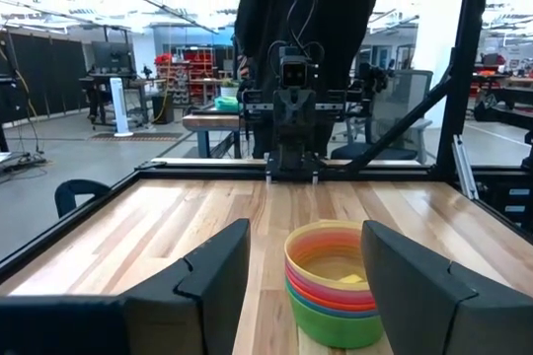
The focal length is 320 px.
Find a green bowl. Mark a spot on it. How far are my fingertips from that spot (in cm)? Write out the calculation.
Where the fingertips would meet: at (312, 236), depth ≈ 11.0 cm
Green bowl: at (346, 333), depth ≈ 29.9 cm
Ahead = object depth - fingertip depth = 29.9 - 11.0 = 18.9 cm
Right of the fingertips ≈ 5.1 cm
Down from the fingertips ≈ 12.5 cm
Distance = √(ahead² + right² + down²) = √(18.9² + 5.1² + 12.5²) = 23.2 cm
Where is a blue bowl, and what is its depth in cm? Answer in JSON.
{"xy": [323, 310], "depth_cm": 29.6}
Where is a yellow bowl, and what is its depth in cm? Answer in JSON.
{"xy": [332, 269], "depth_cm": 37.7}
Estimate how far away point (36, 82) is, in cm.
457.9
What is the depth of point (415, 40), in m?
4.408
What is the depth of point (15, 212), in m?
2.705
